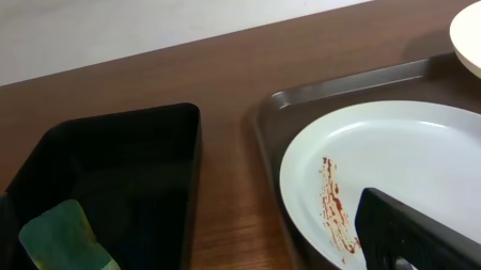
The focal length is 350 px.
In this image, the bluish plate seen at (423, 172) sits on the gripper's right.
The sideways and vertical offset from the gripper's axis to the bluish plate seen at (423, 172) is 18.9 centimeters right and 11.1 centimeters down.
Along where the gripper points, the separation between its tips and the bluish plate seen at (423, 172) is 14.8 centimeters.
